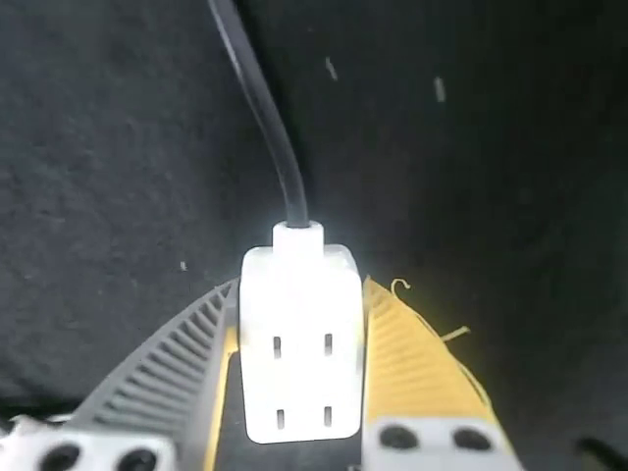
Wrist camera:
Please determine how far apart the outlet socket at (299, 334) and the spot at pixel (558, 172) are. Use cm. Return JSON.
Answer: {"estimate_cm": 7.4}
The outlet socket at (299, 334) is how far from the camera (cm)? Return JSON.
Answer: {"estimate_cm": 11.2}
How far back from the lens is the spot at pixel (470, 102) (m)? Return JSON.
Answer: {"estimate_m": 0.096}
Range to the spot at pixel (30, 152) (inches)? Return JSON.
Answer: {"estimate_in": 3.8}
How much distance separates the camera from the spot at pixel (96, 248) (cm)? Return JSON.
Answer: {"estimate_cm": 11.4}
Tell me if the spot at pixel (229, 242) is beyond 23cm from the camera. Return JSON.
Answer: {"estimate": false}
